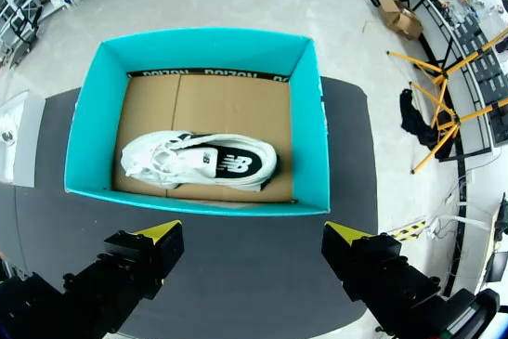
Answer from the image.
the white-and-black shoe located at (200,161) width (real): 7.6 cm.
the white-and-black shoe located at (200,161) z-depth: 29.5 cm.
